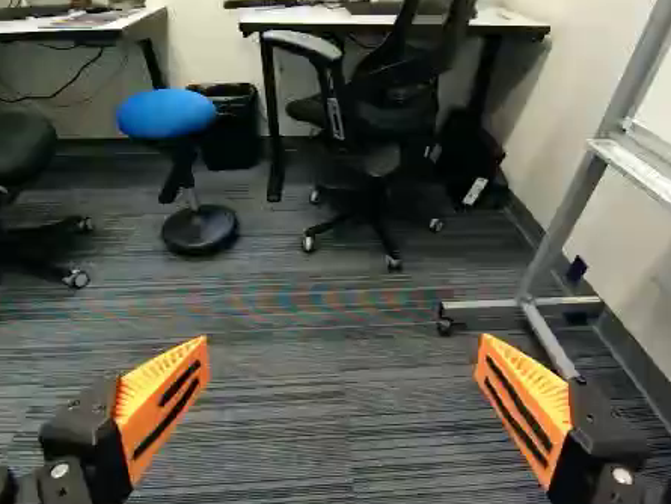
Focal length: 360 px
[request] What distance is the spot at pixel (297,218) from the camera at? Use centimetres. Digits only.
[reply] 176
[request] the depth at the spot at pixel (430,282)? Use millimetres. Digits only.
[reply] 1419
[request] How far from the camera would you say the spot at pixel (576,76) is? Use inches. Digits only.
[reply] 54
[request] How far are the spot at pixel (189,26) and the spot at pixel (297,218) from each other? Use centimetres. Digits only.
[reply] 114
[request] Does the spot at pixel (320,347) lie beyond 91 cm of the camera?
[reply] yes
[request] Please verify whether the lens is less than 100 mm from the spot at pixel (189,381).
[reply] no
